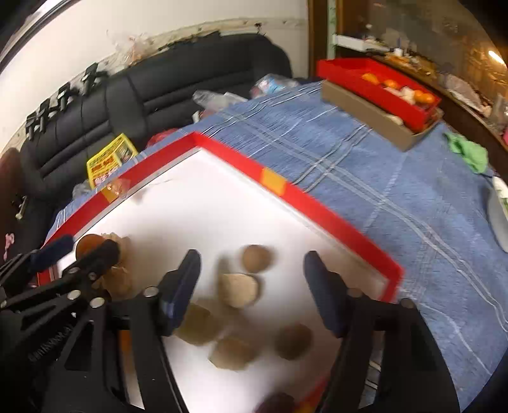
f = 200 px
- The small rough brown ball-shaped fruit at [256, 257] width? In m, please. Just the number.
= 0.024
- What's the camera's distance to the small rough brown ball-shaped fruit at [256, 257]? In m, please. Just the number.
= 0.143
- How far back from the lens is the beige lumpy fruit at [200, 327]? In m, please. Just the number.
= 0.098
